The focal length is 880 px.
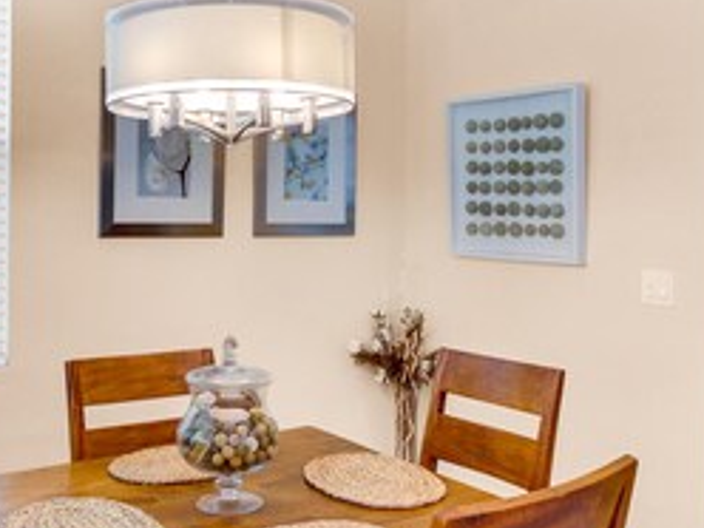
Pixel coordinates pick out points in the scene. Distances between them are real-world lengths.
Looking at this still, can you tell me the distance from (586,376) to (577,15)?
128 centimetres

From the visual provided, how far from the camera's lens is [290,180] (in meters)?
3.47

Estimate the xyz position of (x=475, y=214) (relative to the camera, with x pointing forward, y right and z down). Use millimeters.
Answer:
(3539, 481, -203)

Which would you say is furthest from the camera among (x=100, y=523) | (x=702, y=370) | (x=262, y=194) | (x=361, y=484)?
(x=262, y=194)

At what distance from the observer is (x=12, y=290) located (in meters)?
2.75

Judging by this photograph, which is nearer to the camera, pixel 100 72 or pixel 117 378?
pixel 117 378

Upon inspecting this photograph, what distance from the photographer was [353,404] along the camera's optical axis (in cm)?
373

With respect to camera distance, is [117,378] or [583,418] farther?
[583,418]

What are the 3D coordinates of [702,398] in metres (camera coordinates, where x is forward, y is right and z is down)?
(2.84, 1.07, 0.41)

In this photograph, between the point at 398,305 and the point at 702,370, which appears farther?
the point at 398,305

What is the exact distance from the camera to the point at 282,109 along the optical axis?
1.86 m

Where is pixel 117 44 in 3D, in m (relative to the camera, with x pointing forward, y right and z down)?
(1.69, -0.47, -0.44)

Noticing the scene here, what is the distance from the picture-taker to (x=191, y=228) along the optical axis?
3176 millimetres

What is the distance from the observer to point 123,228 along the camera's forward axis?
298cm

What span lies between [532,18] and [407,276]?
120 cm

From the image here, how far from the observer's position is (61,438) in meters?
2.87

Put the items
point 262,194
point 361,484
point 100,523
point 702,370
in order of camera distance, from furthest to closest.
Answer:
point 262,194, point 702,370, point 361,484, point 100,523

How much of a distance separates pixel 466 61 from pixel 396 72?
0.37 metres

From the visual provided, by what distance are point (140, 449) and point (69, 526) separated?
65cm

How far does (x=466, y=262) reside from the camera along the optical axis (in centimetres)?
361

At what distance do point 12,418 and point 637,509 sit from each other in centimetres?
207

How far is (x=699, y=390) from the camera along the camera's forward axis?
9.32 feet

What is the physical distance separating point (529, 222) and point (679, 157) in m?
0.63
